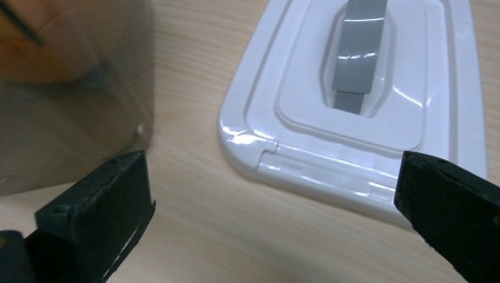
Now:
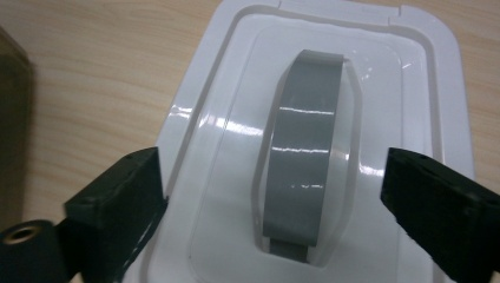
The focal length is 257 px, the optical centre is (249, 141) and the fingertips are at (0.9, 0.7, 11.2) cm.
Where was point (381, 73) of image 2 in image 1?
[410, 14]
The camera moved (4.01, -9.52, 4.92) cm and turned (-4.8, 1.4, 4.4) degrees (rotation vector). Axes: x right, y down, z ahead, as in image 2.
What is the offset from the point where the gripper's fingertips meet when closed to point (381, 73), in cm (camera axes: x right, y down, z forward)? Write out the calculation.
In image 1: (410, 14)
Lens distortion: small
With the camera's turn undone = (410, 14) rotated by (4.8, -1.4, -4.4) degrees = (398, -24)
Disparity in y = -24 - 73 = -97 px
Pixels from centre = -24 - 141 = -165 px
Depth = (focal length * move down - pixels from centre * move ahead) / disparity = (257 * (-9.52) - (-165) * 4.92) / (-97) = (-2446.64 - (-811.8)) / (-97) = -1634.84 / (-97) = 16.9 cm
Right of the camera = (x - centre x) * depth / focal length = (381 - 249) * 16.9 / 257 = 8.7 cm
Down from the camera = (y - centre y) * depth / focal length = (73 - 141) * 16.9 / 257 = -4.5 cm
From the fingertips = (right, down, depth) - fingertips = (8.7, -4.5, 16.9) - (0.9, 0.7, 11.2) = (7.8, -5.2, 5.7) cm
Is that point where the fingertips would close? no
